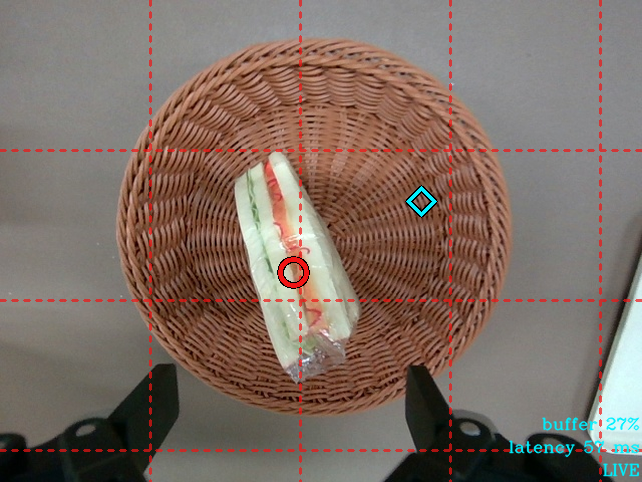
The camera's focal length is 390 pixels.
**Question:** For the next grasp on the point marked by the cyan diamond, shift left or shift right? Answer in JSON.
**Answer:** {"value": "right"}

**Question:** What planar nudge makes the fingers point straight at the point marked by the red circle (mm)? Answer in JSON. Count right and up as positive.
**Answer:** {"right_mm": -6, "up_mm": 22}

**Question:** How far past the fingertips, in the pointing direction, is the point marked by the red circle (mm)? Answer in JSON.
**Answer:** {"value_mm": 87}

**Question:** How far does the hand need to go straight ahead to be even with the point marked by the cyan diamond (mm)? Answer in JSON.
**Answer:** {"value_mm": 167}

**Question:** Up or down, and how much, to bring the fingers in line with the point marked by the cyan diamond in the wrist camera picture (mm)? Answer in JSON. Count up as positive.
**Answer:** {"up_mm": 62}

